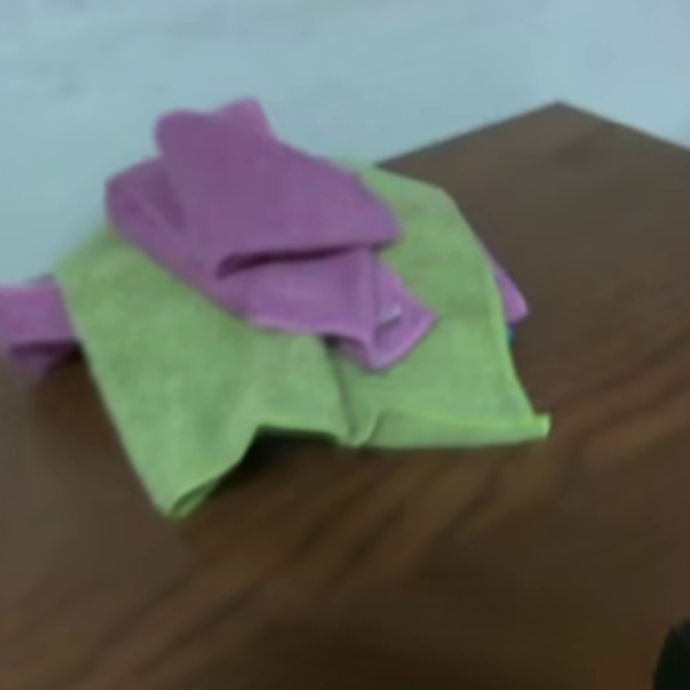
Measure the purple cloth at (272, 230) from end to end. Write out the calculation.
Actual span: about 16.4 cm
Opposite edges: (159, 147), (420, 339)
Apparent span = sqrt((420 - 159)^2 + (339 - 147)^2) = 324 px
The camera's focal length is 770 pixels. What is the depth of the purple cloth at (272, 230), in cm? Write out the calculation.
Distance = focal length * actual span / apparent span = 770 * 16.4 / 324 = 39.0 cm
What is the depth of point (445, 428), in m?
0.35
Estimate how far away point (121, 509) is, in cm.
36.1
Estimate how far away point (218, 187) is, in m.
0.37
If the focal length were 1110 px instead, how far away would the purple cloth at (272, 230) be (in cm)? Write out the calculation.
Distance = focal length * actual span / apparent span = 1110 * 16.4 / 324 = 56.2 cm
